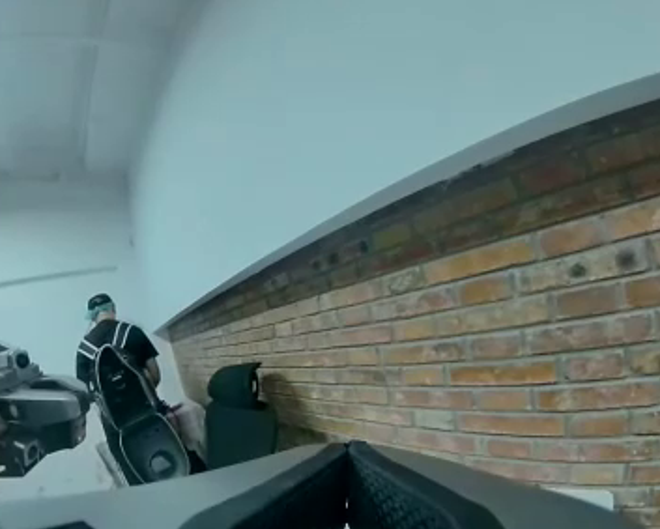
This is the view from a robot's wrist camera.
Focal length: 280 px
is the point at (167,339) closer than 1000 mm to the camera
no
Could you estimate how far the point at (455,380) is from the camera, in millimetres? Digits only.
561
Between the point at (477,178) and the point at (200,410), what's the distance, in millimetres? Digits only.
2279
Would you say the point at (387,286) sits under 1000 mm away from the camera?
yes
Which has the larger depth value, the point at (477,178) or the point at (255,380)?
point at (255,380)
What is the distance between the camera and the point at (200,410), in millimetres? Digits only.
1895
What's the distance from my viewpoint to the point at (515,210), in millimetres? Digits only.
467
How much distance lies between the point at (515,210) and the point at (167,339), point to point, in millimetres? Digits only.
2962
